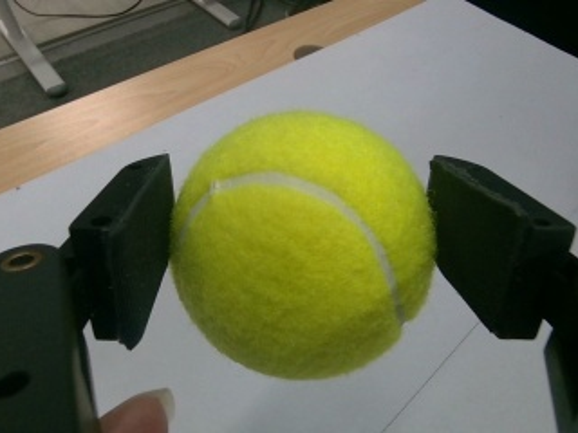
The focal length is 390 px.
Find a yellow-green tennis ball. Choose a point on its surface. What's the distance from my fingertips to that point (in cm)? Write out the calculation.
Where the fingertips would meet: pixel (291, 199), depth ≈ 10.8 cm
Yellow-green tennis ball: pixel (302, 230), depth ≈ 7.0 cm
Forward = object depth - fingertip depth = 7.0 - 10.8 = -3.8 cm
Right of the fingertips ≈ 0.0 cm
Down from the fingertips ≈ 0.7 cm
Total distance = sqrt(forward^2 + right^2 + down^2) = sqrt((-3.8)^2 + 0.0^2 + 0.7^2) = 3.9 cm
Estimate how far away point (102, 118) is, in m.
0.393
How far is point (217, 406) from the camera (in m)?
0.224
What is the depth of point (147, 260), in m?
0.087
